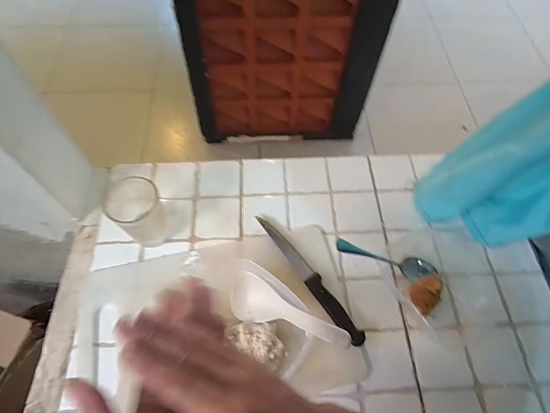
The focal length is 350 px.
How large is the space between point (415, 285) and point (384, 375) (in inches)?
5.53

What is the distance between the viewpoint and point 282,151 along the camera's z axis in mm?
1878

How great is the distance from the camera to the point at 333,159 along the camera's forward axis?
0.696m

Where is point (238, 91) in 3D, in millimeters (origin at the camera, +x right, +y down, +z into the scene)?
(-162, -514, 1577)

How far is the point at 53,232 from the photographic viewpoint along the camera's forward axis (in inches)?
26.12

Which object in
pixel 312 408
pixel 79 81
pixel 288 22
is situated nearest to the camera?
pixel 312 408

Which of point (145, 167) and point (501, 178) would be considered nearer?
point (501, 178)

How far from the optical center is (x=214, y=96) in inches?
62.97

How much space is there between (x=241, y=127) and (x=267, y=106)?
17.6 centimetres

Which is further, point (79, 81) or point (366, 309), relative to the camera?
point (79, 81)

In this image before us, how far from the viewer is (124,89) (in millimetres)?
1921

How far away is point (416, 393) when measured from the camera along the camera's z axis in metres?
0.502

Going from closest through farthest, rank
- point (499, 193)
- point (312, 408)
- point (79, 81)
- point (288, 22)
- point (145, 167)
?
point (312, 408) → point (499, 193) → point (145, 167) → point (288, 22) → point (79, 81)

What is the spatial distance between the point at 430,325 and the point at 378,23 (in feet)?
3.698

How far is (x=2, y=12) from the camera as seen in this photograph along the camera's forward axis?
5.155ft

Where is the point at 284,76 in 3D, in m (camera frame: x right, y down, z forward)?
(0.041, -0.558, 1.516)

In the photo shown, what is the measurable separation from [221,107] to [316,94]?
0.447 metres

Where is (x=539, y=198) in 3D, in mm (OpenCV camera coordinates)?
(383, -12, 514)

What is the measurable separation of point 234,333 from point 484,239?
438 mm

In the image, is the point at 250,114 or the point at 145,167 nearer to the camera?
the point at 145,167

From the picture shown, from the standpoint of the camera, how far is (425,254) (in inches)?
23.47

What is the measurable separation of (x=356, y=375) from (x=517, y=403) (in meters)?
0.227

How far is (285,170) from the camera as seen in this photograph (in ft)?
2.232
